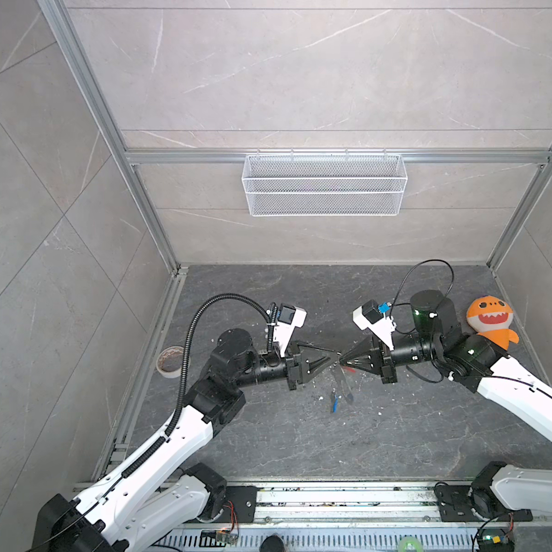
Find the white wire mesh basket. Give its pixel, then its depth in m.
(377, 188), 0.901 m
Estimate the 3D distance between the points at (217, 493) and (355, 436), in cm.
35.1
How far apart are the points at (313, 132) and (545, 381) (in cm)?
98.4
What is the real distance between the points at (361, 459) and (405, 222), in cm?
73.4
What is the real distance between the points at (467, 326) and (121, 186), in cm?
111.2
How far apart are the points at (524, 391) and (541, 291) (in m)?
0.688
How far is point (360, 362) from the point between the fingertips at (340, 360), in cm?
3.9
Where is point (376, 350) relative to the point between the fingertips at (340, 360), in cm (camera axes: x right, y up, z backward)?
6.3, 2.8, 4.7
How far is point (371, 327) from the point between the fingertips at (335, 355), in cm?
10.4
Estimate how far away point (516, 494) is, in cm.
59.5
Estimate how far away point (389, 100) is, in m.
0.835
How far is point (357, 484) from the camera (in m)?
0.783
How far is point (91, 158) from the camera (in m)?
0.823
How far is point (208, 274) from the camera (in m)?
1.208
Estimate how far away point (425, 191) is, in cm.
103.5
